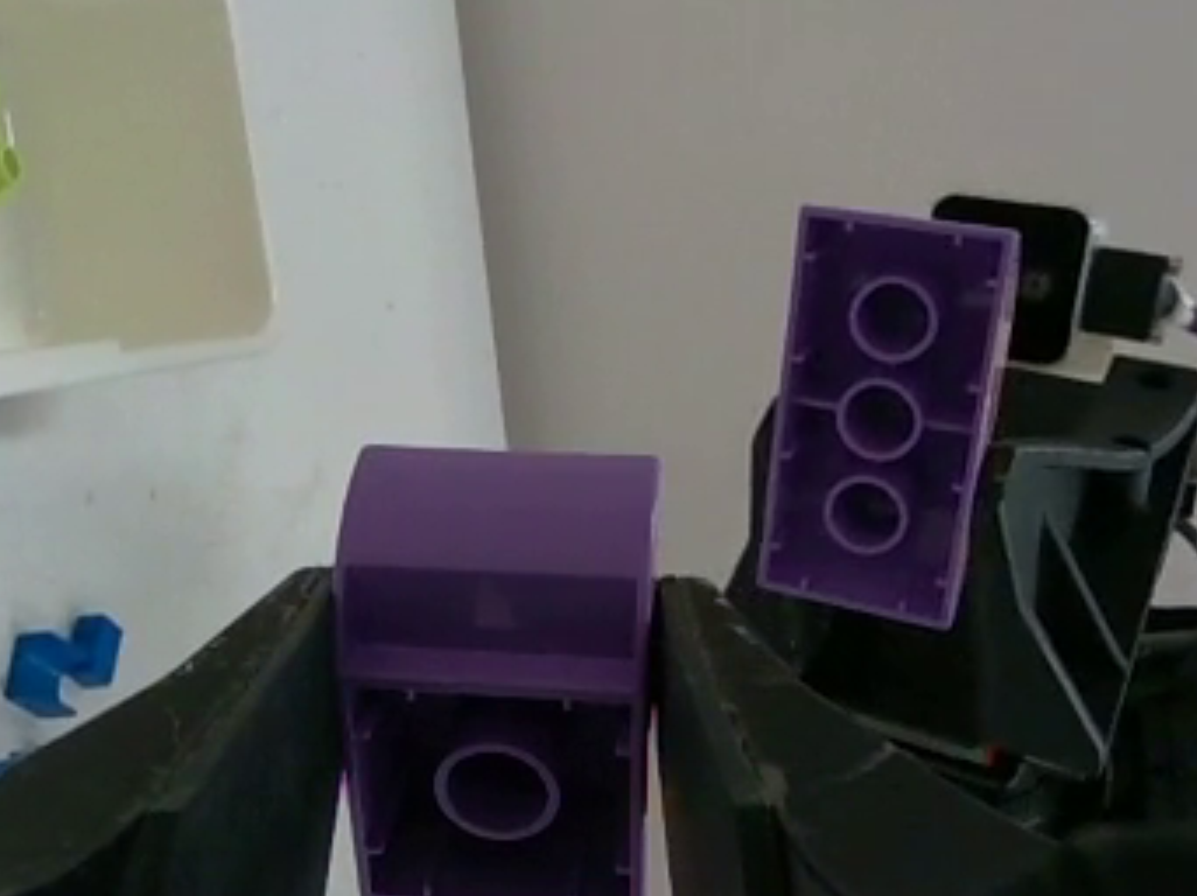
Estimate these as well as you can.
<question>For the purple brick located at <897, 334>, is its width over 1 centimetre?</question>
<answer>yep</answer>
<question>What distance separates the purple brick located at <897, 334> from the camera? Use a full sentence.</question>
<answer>Along the camera's viewing axis, the purple brick located at <897, 334> is 19.3 centimetres out.</answer>
